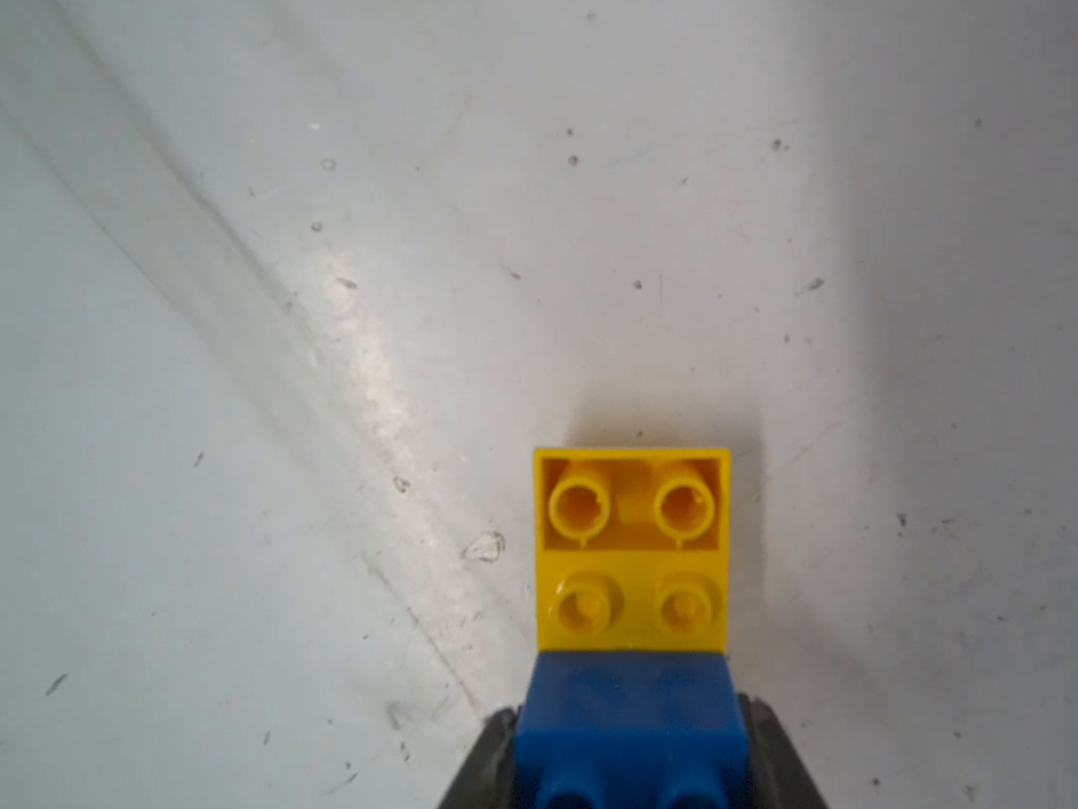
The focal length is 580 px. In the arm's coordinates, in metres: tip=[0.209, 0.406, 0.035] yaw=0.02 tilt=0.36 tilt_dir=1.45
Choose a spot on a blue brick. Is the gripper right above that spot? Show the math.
Blue brick: pixel (630, 798)
Where the gripper would land: (629, 742)
Offset right in the image ≈ -0.001 m
Offset up in the image ≈ 0.005 m, ignoring height (the point only appears below the landing spot because of the viewpoint)
Image right, in the arm's axes = (cos(yaw), sin(yaw)) = (cos(0.02), sin(0.02)) = (1.000, 0.020)
Image up, in the arm's axes = (-sin(yaw), cos(yaw)) = (-0.020, 1.000)
Move = offset right * image right + offset up * image up = -0.001 * (1.000, 0.020) + 0.005 * (-0.020, 1.000) = (-0.001, 0.005) m
New position = tip + move = (0.209, 0.406) + (-0.001, 0.005) = (0.208, 0.411) m
Distance to move = sqrt((-0.001)^2 + 0.005^2) = 0.005 m
Lined up (within 0.02 m)? 0.005 < 0.02, so yes
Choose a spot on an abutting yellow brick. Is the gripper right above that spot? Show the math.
Abutting yellow brick: pixel (634, 549)
Where the gripper would land: (629, 742)
Offset right in the image ≈ 0.001 m
Offset up in the image ≈ 0.031 m
Image right, in the arm's axes = (cos(yaw), sin(yaw)) = (cos(0.02), sin(0.02)) = (1.000, 0.020)
Image up, in the arm's axes = (-sin(yaw), cos(yaw)) = (-0.020, 1.000)
Move = offset right * image right + offset up * image up = 0.001 * (1.000, 0.020) + 0.031 * (-0.020, 1.000) = (0.000, 0.031) m
New position = tip + move = (0.209, 0.406) + (0.000, 0.031) = (0.209, 0.437) m
Distance to move = sqrt(0.000^2 + 0.031^2) = 0.031 m
Lined up (within 0.02 m)? 0.031 >= 0.02, so no
